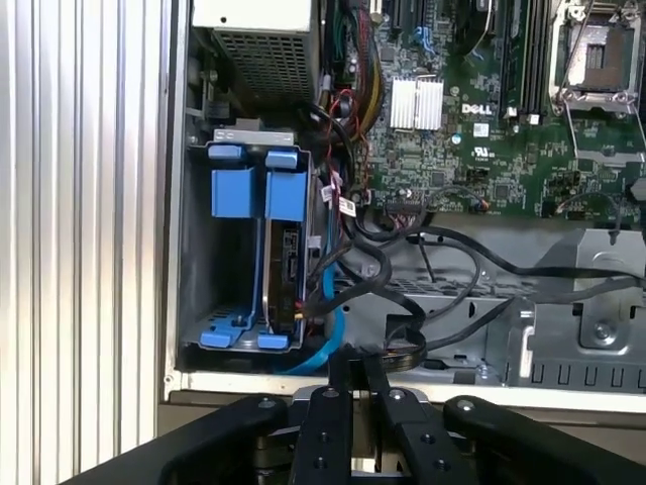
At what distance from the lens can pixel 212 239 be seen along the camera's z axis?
0.280 meters

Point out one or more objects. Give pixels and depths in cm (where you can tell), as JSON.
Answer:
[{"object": "seated blue-framed silver-grey flat disk", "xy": [290, 263], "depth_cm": 22.5}, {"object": "loose black cables", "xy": [407, 359]}]

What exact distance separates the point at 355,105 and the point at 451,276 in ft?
0.588

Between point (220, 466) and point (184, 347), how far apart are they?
0.145 m

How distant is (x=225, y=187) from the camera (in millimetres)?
220

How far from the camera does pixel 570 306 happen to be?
0.929 ft

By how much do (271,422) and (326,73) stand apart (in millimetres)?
321

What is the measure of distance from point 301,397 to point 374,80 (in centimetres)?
24.1

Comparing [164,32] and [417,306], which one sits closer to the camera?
[417,306]

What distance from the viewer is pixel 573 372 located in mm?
283

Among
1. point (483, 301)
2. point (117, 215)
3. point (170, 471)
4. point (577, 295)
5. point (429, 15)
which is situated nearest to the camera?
point (170, 471)

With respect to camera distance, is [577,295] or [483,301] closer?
[577,295]

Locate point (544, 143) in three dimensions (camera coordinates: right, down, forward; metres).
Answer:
(0.199, -0.093, 0.355)

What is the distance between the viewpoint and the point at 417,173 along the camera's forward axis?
35.4cm

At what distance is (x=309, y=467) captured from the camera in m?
0.074

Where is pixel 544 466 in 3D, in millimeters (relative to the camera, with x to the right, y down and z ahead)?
(43, 43, 77)

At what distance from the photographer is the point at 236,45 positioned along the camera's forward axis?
0.740 feet

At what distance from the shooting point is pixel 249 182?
22.1cm
